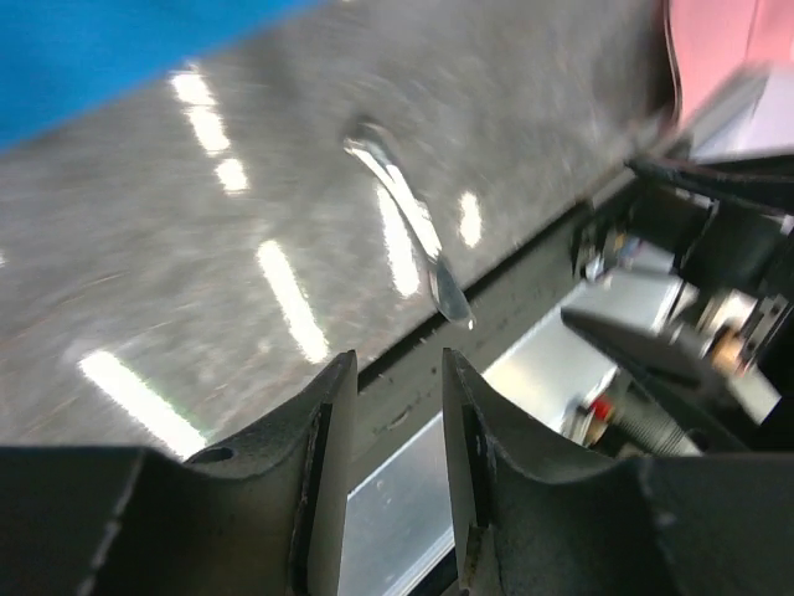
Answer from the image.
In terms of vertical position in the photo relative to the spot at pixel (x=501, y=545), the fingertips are further up.
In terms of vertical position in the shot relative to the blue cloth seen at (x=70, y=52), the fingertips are further down.
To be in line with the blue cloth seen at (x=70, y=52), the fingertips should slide 8.7 centimetres to the left.
